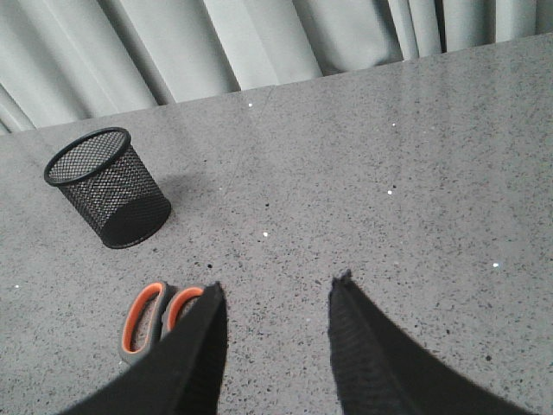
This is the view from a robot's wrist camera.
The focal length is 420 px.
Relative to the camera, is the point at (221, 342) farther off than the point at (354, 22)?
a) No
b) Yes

a

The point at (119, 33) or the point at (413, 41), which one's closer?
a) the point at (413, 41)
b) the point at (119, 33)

a

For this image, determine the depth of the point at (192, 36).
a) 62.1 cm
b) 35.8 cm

a

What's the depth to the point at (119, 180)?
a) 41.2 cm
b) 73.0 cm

a

